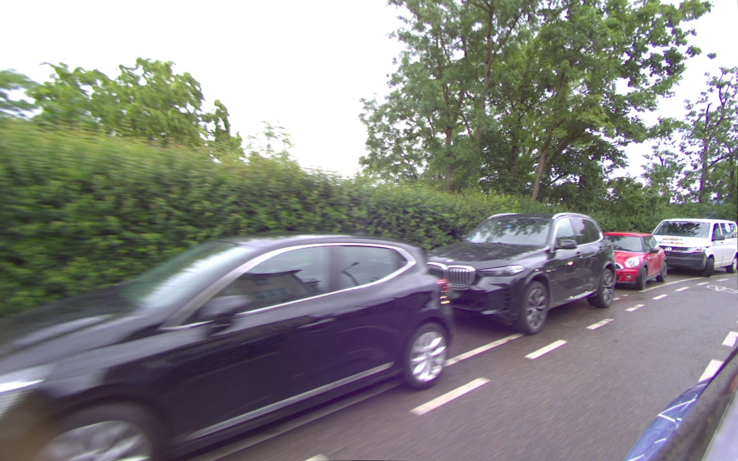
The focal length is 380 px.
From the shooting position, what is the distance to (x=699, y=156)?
25643 mm

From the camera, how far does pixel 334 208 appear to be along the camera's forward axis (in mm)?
7925

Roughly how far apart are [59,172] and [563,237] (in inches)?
291

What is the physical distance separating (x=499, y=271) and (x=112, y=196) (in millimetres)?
5491

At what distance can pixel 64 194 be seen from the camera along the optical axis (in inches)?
200

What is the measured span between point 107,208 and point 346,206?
4320 millimetres

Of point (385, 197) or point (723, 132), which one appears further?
point (723, 132)

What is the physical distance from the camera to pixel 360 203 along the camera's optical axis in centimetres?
853

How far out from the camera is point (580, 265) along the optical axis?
6.42 m

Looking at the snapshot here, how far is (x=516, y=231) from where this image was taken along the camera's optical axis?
25.2 ft

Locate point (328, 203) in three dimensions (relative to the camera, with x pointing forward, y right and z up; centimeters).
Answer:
(778, -72, 44)

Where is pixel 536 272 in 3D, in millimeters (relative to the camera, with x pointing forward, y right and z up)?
(5265, 2372, -622)

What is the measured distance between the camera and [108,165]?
5.36 meters

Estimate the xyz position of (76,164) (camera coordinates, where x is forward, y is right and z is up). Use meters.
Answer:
(5.16, -3.89, 0.81)

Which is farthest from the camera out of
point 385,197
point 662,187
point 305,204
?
point 662,187

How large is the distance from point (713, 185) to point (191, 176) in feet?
101

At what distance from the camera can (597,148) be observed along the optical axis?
56.3ft

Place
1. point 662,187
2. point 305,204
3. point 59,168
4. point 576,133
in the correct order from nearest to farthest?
point 59,168
point 305,204
point 576,133
point 662,187

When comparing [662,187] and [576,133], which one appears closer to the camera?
[576,133]

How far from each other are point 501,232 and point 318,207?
12.4 feet

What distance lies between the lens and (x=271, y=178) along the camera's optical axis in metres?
6.88

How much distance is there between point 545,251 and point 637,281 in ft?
18.9

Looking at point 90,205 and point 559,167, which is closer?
point 90,205
